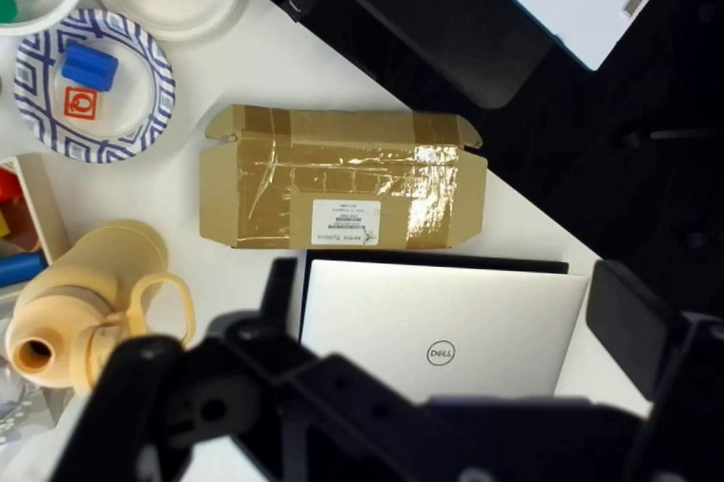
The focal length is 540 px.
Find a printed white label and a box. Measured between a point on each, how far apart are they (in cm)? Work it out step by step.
Printed white label: pixel (345, 219), depth ≈ 55.6 cm
Box: pixel (322, 178), depth ≈ 53.6 cm
Gap across the image ≈ 4.6 cm
Depth gap = 55.6 − 53.6 = 2.0 cm
Distance = √(gap across the image² + depth gap²) = √(4.6² + 2.0²) = 5.0 cm
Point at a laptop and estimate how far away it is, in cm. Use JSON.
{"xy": [453, 329], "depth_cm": 64.9}
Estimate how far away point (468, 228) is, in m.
0.609
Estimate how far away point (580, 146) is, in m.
1.536
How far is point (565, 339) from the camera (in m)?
0.682
